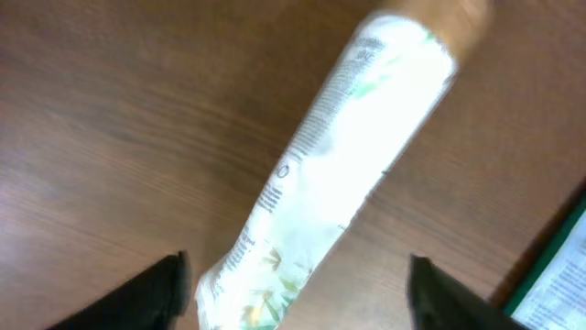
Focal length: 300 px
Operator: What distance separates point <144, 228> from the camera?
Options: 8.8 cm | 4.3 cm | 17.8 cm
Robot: 17.8 cm
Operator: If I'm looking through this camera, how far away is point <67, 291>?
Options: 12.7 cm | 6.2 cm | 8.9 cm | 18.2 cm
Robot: 18.2 cm
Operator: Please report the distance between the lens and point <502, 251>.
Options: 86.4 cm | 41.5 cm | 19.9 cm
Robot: 19.9 cm
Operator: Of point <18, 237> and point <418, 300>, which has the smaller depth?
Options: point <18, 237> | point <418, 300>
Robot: point <418, 300>
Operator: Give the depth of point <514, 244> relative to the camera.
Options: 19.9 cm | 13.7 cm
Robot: 19.9 cm
